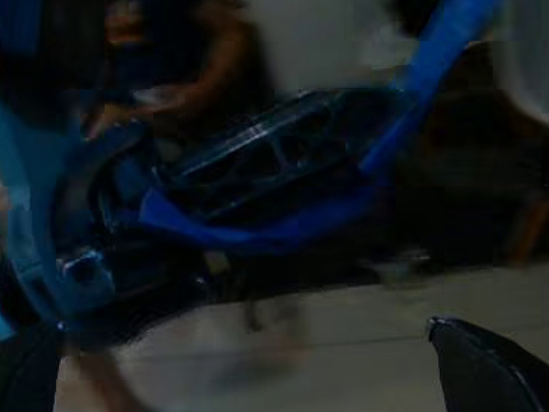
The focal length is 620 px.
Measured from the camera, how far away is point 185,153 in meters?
0.174

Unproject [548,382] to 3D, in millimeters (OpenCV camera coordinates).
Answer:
(37, 24, 88)

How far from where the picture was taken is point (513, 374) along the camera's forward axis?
8.9 cm

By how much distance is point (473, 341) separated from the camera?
0.336ft

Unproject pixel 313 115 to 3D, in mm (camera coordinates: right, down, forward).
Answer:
(9, -22, 153)

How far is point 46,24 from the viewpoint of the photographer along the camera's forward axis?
183 mm

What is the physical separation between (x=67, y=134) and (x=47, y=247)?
1.57 inches

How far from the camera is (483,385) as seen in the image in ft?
0.311

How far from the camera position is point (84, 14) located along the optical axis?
0.198 meters

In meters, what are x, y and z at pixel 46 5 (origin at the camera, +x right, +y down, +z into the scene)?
(-0.068, -0.060, 0.182)

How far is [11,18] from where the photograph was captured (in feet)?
0.586

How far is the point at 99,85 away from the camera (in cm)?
21.0

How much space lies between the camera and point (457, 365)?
10.8cm
